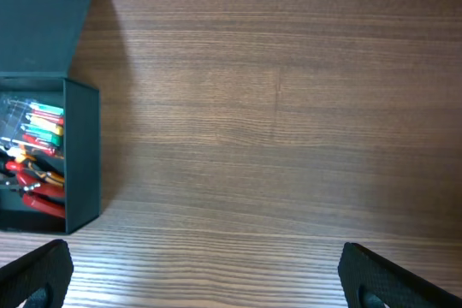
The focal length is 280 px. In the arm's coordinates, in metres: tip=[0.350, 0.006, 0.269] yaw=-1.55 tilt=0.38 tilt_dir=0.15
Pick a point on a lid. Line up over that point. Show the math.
Lid: at (4, 38)
Where the gripper would land: (218, 168)
Gap right in the image ~ -0.257 m
Gap up in the image ~ 0.159 m
Image right, in the arm's axes = (cos(yaw), sin(yaw)) = (cos(-1.55), sin(-1.55)) = (0.021, -1.000)
Image up, in the arm's axes = (-sin(yaw), cos(yaw)) = (1.000, 0.021)
Move = gap right * image right + gap up * image up = -0.257 * (0.021, -1.000) + 0.159 * (1.000, 0.021) = (0.154, 0.260) m
Goal = tip + move = (0.350, 0.006) + (0.154, 0.260) = (0.504, 0.266) m
Distance to move = sqrt(0.154**2 + 0.260**2) = 0.302 m
Lined up already (within 0.02 m)? 0.302 >= 0.02, so no
